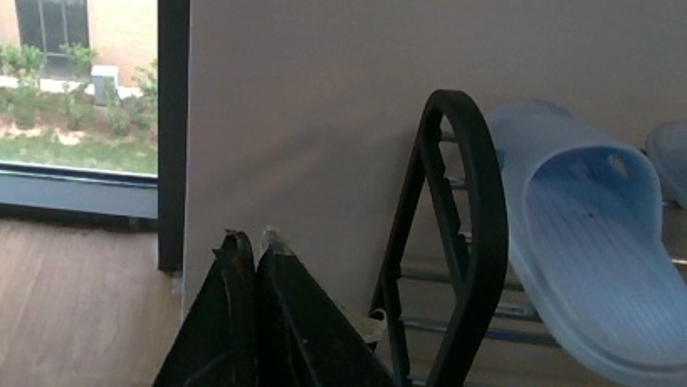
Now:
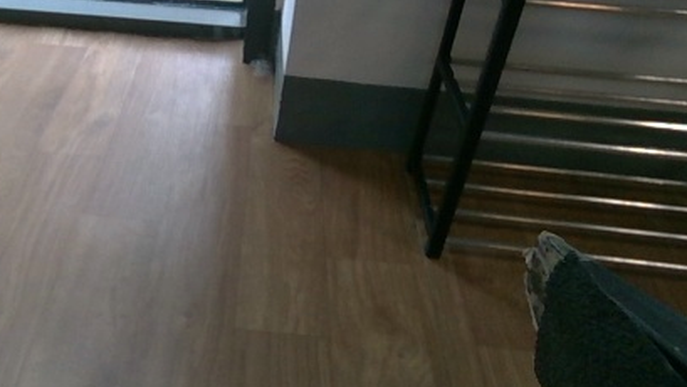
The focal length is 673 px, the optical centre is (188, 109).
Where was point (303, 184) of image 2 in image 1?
hidden
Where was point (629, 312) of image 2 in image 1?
on the gripper
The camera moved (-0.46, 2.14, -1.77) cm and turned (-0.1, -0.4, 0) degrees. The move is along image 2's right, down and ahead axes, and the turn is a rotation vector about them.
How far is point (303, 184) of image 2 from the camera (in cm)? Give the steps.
Match in image 1: hidden, so can't triangulate
Depth ≈ 89.3 cm
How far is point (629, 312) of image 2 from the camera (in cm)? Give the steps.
Match in image 1: it moves with the camera, so can't triangulate
Depth ≈ 7.7 cm
